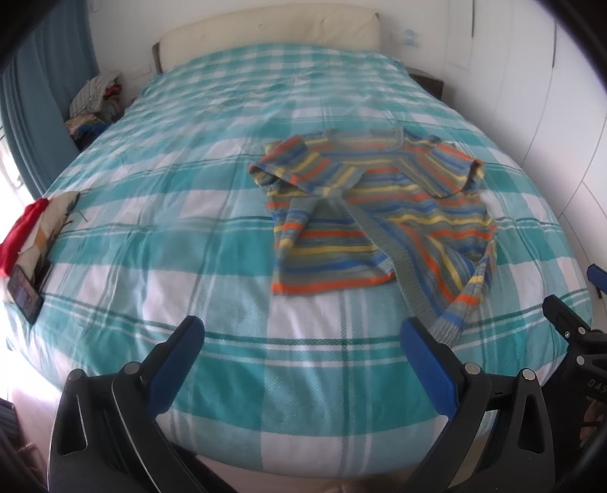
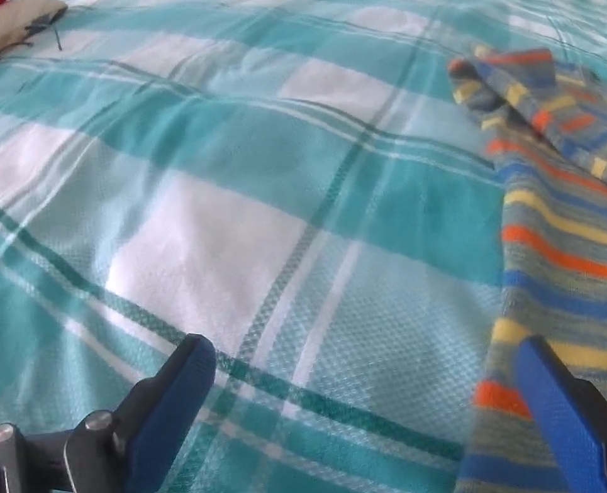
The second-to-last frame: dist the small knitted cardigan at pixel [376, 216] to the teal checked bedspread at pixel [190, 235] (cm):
26.4
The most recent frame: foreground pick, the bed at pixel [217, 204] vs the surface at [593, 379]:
surface at [593, 379]
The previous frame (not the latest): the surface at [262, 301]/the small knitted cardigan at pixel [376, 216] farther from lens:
small knitted cardigan at pixel [376, 216]
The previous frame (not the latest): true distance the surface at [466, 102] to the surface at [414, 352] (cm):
196.0
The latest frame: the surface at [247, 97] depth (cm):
25.1
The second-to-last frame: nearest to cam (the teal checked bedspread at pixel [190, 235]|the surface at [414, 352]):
surface at [414, 352]
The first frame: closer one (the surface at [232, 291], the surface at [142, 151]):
surface at [232, 291]
